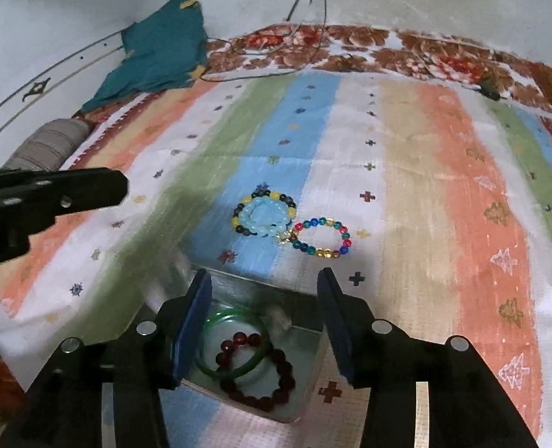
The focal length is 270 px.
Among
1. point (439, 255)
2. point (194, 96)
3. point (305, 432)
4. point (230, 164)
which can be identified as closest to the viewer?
point (305, 432)

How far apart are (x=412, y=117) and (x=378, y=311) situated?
389 millimetres

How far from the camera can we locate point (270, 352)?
215 mm

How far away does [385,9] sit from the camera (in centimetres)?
65.2

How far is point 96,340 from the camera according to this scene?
227 millimetres

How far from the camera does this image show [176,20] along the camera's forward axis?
2.670 ft

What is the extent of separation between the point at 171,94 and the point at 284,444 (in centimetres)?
82.4

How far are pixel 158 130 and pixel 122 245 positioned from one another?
1.067 ft

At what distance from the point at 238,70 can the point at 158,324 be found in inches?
32.34

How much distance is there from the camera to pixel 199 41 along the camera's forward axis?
83.6cm

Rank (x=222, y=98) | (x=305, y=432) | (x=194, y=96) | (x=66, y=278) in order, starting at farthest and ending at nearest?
(x=194, y=96) → (x=222, y=98) → (x=66, y=278) → (x=305, y=432)

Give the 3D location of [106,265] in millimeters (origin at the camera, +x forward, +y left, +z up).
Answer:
(296, 217, -56)

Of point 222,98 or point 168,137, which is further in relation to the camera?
point 222,98

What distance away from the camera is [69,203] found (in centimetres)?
9.1

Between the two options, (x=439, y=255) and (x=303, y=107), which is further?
(x=303, y=107)

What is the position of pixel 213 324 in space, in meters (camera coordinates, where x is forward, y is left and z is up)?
(0.239, 0.058, -0.096)

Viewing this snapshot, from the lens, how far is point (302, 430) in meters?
0.163

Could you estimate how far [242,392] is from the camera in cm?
19.3

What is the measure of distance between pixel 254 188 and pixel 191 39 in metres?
0.833

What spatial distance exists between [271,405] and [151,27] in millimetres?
1294

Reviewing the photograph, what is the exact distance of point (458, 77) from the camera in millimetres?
552

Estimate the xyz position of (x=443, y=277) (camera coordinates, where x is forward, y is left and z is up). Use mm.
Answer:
(237, -173, -57)

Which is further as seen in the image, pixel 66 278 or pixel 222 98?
pixel 222 98
